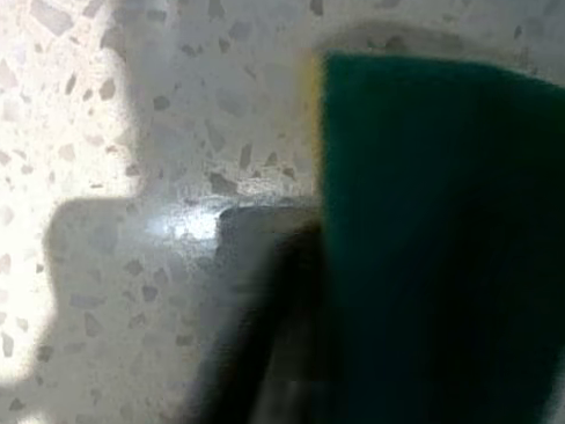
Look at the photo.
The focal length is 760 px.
Operator: How far back from the lens is pixel column 88, row 374 in cm? A rough figure will do.
Robot: About 14 centimeters.
Operator: Camera-to-pixel column 28, row 117 range in cm? A rough figure will do.
Robot: About 13 centimeters.
Operator: Give the 3D distance separating pixel column 130, row 4 and pixel column 160, row 392. I need it in cm. A rough figure will do.
Robot: About 7 centimeters.
Operator: What's the camera's distance to pixel column 160, row 392 in cm? A rough figure will do.
Robot: About 14 centimeters.
Operator: How far away from the viewer does pixel column 97, row 275 sit in cm? A rough figure will do.
Robot: About 14 centimeters.
